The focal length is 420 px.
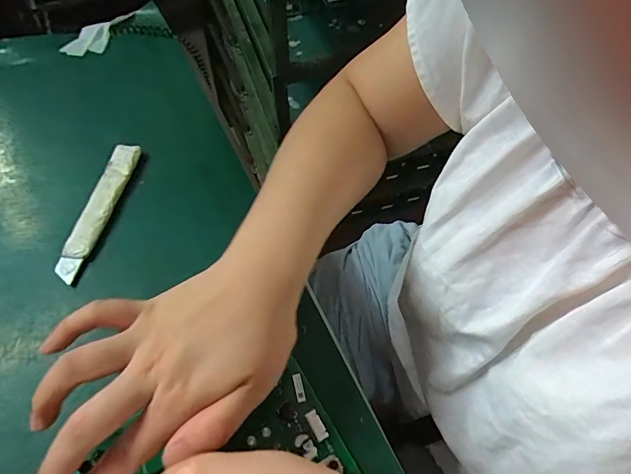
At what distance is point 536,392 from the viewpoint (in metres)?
0.237

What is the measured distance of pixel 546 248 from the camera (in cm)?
24.6

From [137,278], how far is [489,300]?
265 mm

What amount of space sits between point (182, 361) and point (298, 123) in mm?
222

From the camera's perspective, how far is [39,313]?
30.2cm

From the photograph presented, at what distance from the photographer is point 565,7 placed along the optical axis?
168 millimetres

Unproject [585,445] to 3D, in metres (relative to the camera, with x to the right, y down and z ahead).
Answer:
(0.135, 0.104, 0.211)

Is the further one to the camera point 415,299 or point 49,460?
point 415,299

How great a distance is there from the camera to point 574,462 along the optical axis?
0.218 metres

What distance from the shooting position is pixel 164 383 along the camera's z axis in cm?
21.9

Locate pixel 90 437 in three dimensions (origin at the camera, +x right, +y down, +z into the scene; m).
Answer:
(-0.112, 0.099, 0.210)

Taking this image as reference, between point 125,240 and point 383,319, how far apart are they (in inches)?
12.10

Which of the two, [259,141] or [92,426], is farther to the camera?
[259,141]

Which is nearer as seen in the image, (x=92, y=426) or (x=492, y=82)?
(x=92, y=426)

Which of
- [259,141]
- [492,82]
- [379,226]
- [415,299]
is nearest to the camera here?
[492,82]

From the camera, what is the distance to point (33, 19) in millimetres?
1599

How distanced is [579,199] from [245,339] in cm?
19.5

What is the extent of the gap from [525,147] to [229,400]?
215 millimetres

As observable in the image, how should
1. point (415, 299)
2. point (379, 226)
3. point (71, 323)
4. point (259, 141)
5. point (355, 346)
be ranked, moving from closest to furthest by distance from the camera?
point (71, 323), point (415, 299), point (355, 346), point (379, 226), point (259, 141)

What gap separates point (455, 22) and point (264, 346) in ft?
0.734

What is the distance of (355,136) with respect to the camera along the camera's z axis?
13.87 inches

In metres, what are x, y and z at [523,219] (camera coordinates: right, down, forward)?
(0.123, -0.010, 0.251)

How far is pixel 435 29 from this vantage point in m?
0.270
